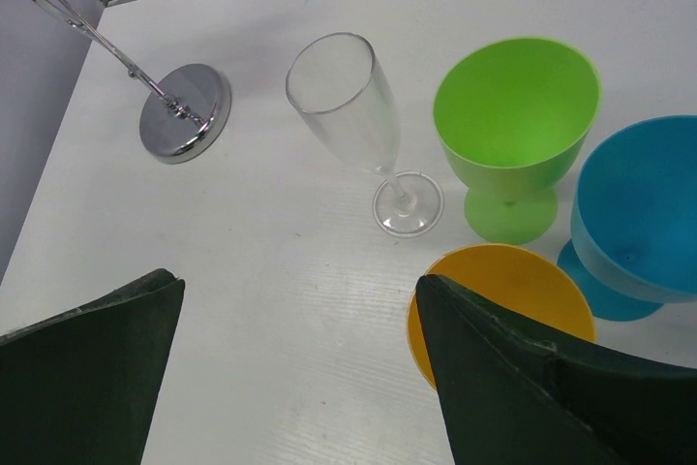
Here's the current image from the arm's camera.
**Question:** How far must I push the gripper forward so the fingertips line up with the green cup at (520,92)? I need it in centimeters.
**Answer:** 15.1 cm.

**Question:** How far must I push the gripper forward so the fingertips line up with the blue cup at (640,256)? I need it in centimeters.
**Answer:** 8.0 cm.

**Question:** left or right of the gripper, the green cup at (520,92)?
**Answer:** Right.

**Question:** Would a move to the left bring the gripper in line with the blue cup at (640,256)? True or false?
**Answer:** False.

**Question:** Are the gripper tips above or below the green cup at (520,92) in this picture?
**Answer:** Below.

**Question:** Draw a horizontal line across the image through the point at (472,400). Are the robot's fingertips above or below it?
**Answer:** Above.

